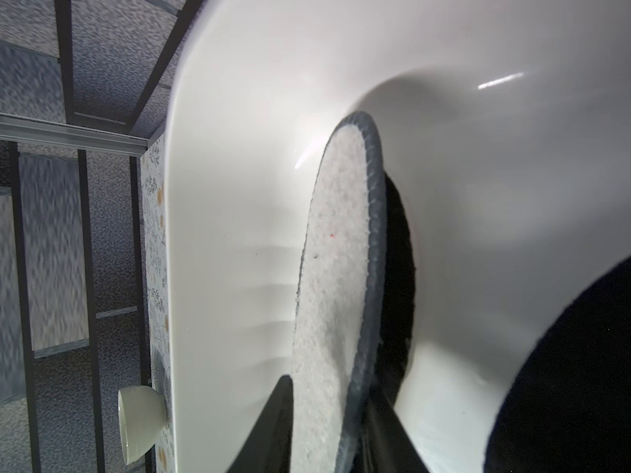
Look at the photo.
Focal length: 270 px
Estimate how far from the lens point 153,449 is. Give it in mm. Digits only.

627

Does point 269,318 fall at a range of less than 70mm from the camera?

Nope.

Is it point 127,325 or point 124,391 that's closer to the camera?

point 124,391

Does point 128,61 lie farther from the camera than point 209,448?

Yep.

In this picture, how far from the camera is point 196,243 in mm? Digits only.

143

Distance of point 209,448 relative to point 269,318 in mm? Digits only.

75

